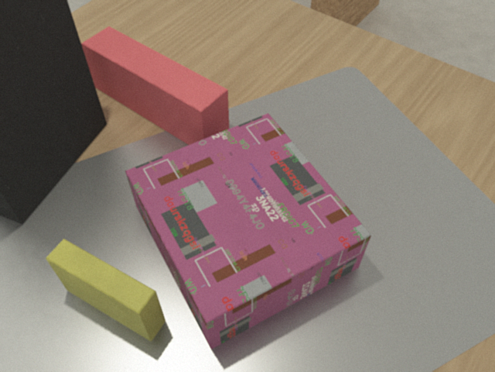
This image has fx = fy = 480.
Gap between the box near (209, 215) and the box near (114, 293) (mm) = 18 mm
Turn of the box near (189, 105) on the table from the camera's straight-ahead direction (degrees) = 52 deg
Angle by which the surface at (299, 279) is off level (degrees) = 90 deg
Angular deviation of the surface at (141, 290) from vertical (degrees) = 89 deg
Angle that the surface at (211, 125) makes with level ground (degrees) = 90 deg
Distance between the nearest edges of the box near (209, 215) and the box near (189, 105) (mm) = 22 mm
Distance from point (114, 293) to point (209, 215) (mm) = 82 mm
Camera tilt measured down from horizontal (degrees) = 52 deg
